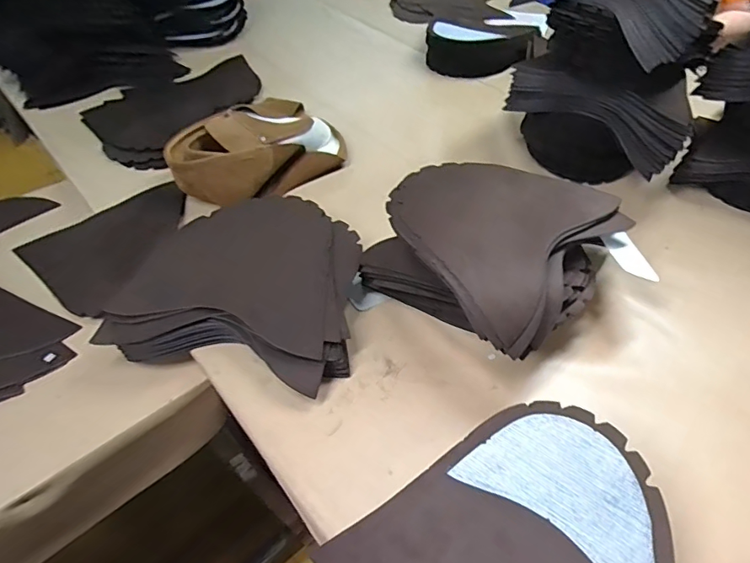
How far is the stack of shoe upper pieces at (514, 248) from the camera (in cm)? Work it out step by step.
Opposite edges: (388, 194), (592, 296)
Actual size ≈ 27.3 cm
Apparent size = √((592 - 388)² + (296 - 194)²) = 228 px
Focal length ≈ 490 px
Distance = focal length × actual size / apparent size = 490 × 27.3 / 228 = 58.7 cm
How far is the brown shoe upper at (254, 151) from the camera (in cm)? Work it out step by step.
Opposite edges: (177, 185), (330, 125)
Actual size ≈ 25.9 cm
Apparent size = √((330 - 177)² + (185 - 125)²) = 164 px
Distance = focal length × actual size / apparent size = 490 × 25.9 / 164 = 77.4 cm
